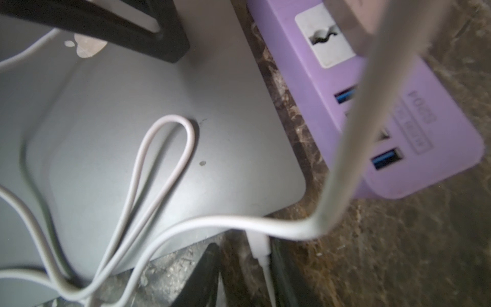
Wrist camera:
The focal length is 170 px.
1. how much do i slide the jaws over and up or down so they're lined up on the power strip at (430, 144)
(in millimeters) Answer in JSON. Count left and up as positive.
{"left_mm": -77, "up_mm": 59}
